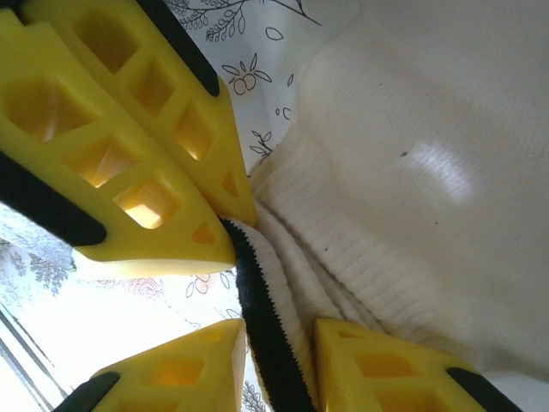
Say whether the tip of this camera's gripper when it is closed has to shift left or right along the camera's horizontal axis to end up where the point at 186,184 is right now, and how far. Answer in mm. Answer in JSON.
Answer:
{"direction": "left", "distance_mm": 21}

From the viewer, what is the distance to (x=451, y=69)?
0.248 feet

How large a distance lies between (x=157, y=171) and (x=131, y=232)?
1.3 cm

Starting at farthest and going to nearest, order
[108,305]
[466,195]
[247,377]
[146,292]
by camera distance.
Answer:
1. [108,305]
2. [146,292]
3. [247,377]
4. [466,195]

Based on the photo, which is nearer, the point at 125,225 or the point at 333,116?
the point at 125,225

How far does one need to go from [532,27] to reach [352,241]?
6.1 centimetres

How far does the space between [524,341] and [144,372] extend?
0.276 ft

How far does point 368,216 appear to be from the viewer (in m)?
0.091

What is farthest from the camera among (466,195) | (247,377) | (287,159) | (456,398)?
(247,377)

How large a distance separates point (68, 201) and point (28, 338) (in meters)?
0.259

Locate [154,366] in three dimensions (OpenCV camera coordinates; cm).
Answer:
(-2.5, 3.2, 6.7)

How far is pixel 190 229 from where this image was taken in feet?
0.238

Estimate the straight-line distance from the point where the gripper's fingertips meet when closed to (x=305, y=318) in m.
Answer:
0.011

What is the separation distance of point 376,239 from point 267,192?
1.43 inches

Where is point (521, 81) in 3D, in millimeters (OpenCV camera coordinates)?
(51, -26, 69)

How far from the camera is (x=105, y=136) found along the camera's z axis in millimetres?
60

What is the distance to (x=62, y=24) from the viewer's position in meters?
0.057

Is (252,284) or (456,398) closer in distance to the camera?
(456,398)

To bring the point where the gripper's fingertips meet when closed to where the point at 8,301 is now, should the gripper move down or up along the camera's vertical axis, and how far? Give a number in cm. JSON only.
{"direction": "down", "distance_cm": 3.7}

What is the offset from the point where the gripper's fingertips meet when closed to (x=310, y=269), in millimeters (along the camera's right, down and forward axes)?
(8, -19, -3)

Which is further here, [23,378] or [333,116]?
[23,378]

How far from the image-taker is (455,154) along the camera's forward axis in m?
0.078

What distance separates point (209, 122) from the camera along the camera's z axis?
3.12 inches

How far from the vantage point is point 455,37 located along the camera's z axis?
74mm

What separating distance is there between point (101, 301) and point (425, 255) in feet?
0.540

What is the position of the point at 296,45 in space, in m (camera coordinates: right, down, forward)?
(0.005, -0.045, 0.094)

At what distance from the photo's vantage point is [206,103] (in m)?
0.078
